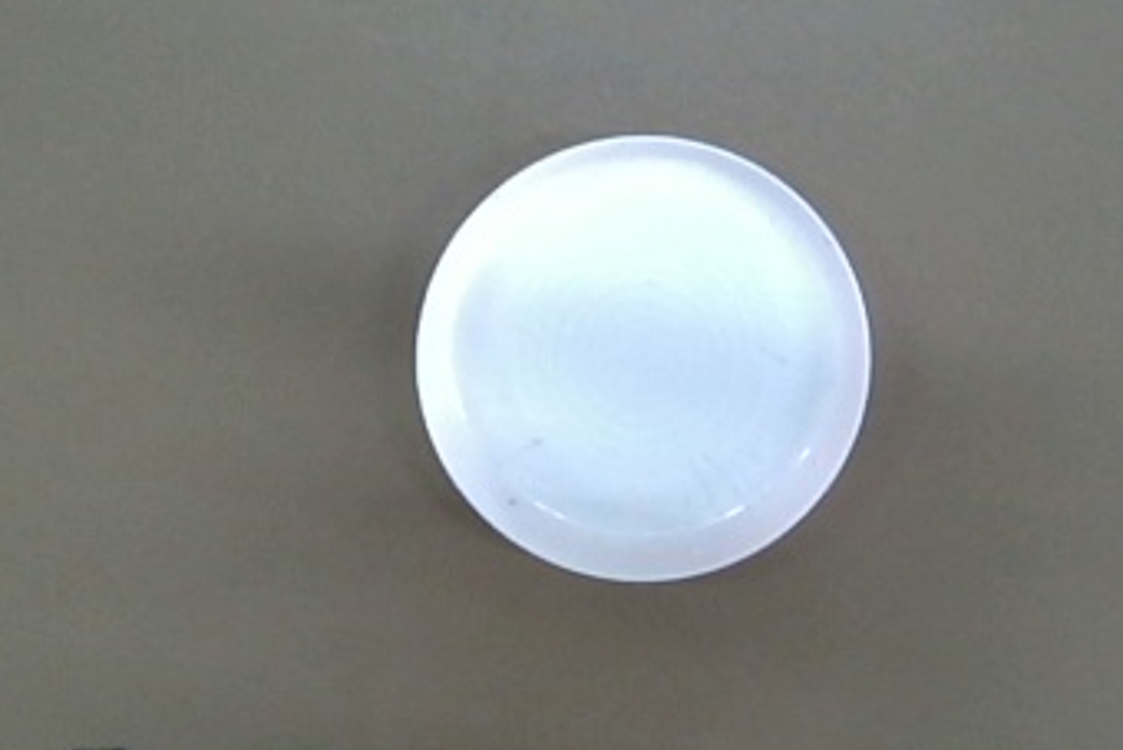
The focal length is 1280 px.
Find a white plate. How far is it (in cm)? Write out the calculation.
Position in the image: (645, 328)
Opposite edges: (417, 358), (867, 358)
Span in pixels = 867 - 417 = 450 px
Physical span ~ 18.5 cm
Depth = focal length * physical span / span in pixels = 1280 * 18.5 / 450 = 52.6 cm
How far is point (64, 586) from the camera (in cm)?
56.0
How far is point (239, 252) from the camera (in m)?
0.536
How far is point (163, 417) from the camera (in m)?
0.548
